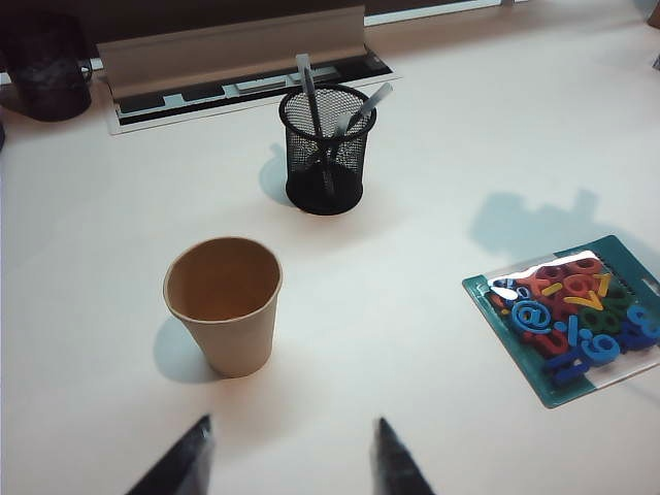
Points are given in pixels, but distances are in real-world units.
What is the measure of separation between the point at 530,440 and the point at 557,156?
358 mm

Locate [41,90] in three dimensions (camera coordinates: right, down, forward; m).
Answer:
(-0.337, -0.180, 0.533)

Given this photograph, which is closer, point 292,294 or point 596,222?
point 292,294

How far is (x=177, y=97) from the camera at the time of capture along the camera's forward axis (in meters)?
0.61

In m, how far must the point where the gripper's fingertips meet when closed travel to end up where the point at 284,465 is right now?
0.26

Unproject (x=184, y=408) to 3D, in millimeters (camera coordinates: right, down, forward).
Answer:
(-114, 118, 345)

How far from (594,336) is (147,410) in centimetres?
35.7

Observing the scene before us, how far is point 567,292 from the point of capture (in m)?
0.42

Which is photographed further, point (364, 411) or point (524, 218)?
point (524, 218)

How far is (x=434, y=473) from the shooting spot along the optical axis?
32.4 centimetres

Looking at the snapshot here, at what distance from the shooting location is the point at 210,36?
2.043 feet

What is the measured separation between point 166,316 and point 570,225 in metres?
0.41

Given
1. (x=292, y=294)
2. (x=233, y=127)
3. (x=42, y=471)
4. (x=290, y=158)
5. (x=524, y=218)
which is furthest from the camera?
(x=233, y=127)

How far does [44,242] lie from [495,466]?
0.43 m

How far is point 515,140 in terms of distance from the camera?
582 millimetres

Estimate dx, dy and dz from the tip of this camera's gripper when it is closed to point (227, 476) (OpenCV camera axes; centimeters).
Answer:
(-6.6, 11.6, 22.2)

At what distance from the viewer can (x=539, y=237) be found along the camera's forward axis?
0.48 meters

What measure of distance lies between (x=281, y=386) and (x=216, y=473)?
74mm

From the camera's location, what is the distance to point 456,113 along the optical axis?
0.61m

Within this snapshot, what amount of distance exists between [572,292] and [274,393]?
0.895ft

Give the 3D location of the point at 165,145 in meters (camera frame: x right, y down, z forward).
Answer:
(-0.200, -0.119, 0.542)

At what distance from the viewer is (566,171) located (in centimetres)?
54.7

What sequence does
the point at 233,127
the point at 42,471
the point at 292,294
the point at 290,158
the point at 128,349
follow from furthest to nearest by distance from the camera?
the point at 233,127 > the point at 290,158 > the point at 292,294 > the point at 128,349 > the point at 42,471

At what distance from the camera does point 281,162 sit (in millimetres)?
533

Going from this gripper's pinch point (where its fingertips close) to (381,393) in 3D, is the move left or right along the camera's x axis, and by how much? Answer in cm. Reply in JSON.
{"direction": "right", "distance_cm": 4.2}

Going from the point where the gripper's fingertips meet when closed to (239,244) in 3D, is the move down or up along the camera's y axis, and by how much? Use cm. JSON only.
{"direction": "up", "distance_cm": 4.1}

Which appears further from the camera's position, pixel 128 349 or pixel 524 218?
pixel 524 218
